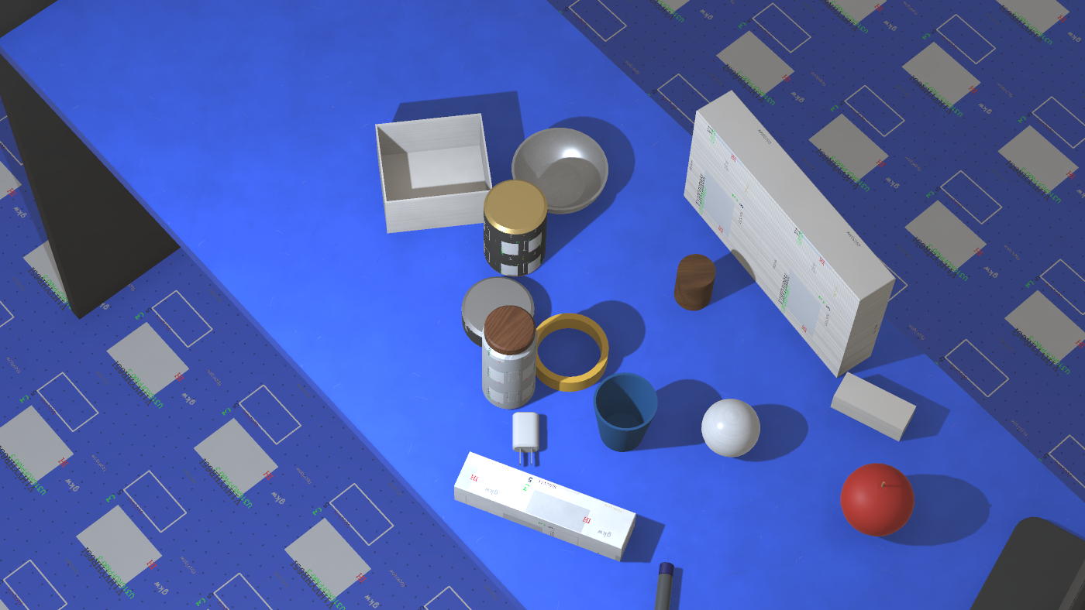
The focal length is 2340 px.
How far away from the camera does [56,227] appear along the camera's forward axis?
131.68 inches

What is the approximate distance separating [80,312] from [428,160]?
3.034 ft

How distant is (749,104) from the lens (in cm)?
379.1

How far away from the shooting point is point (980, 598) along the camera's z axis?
2597 mm

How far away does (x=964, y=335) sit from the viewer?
11.811 feet

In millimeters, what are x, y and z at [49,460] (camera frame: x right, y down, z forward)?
(-730, 232, 3466)

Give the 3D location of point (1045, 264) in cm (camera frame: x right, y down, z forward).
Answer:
(78.7, -6.4, 366.3)

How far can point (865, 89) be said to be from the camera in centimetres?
381.0

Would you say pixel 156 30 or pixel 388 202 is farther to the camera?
pixel 156 30

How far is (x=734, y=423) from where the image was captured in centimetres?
263.0

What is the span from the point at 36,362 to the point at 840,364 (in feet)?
4.572

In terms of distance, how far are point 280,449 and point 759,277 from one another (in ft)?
3.258

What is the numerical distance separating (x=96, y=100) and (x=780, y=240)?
0.872 metres

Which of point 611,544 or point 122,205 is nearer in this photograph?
point 611,544

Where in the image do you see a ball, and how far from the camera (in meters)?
[731,427], 2.629 meters

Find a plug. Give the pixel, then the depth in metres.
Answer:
[525, 433], 2.668 metres

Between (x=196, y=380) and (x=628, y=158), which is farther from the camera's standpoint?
(x=196, y=380)

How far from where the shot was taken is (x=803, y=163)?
3.740 m

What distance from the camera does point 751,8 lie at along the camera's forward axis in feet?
12.733
